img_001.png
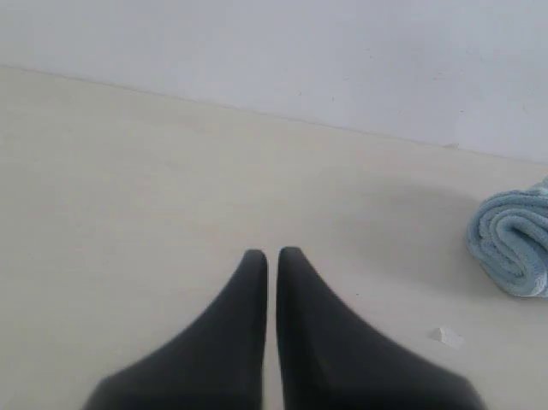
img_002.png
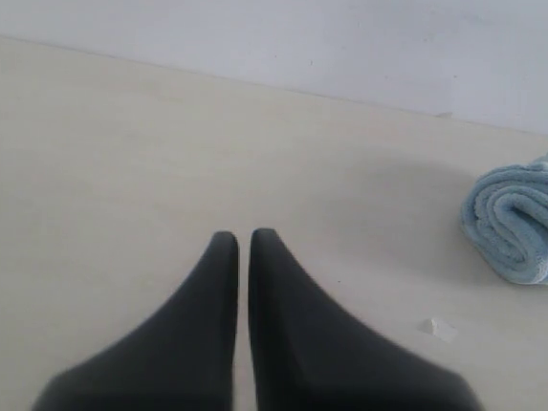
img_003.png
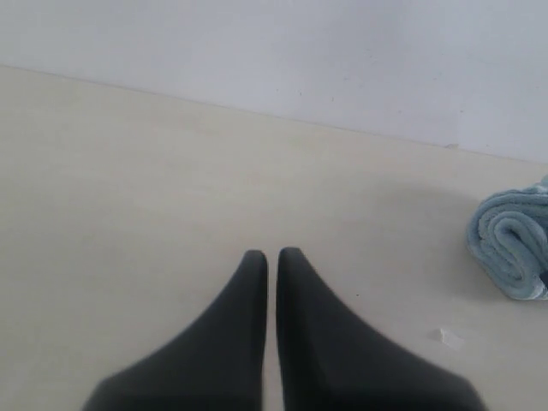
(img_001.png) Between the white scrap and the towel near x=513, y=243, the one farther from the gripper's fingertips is the towel.
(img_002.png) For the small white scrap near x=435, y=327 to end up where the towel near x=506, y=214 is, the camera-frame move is 0.069 m to the right, 0.080 m up and 0.031 m forward.
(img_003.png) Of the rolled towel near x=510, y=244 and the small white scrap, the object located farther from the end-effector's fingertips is the rolled towel.
